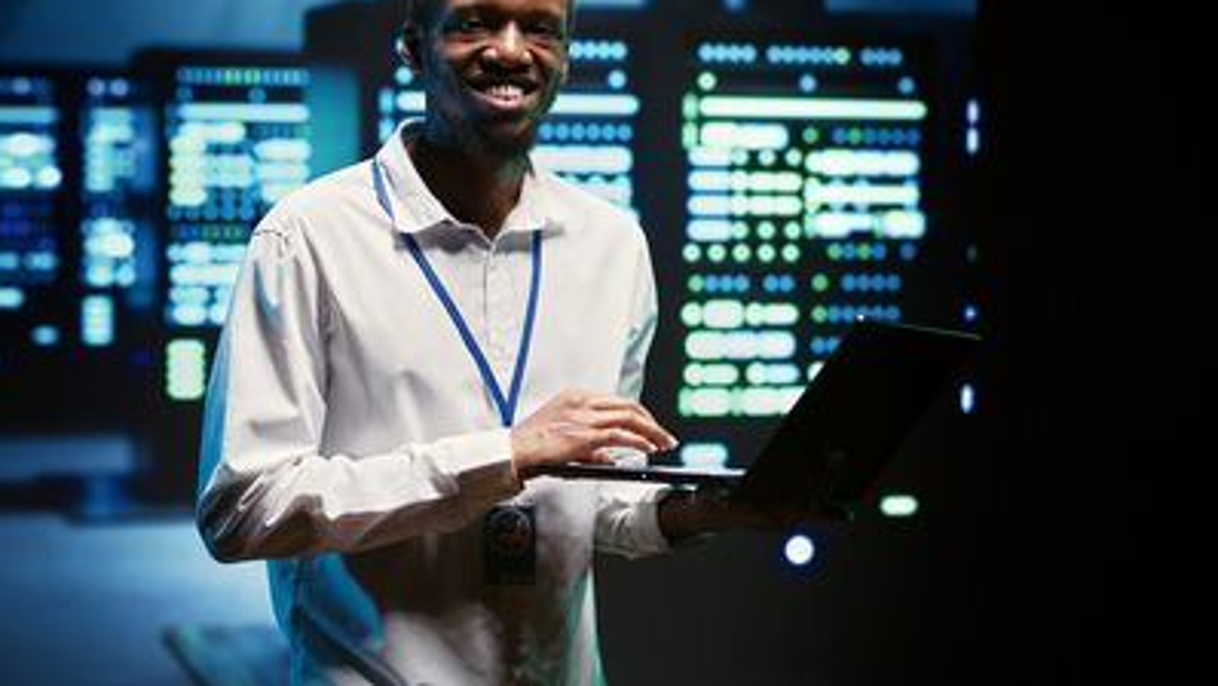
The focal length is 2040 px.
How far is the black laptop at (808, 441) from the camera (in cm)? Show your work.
Endpoints: (534, 474), (980, 341)
True size ≈ 37.0 cm
Apparent size = √((980 - 534)² + (474 - 341)²) = 465 px
Distance from the camera = focal length · true size / apparent size = 2040 · 37.0 / 465 = 162.3 cm
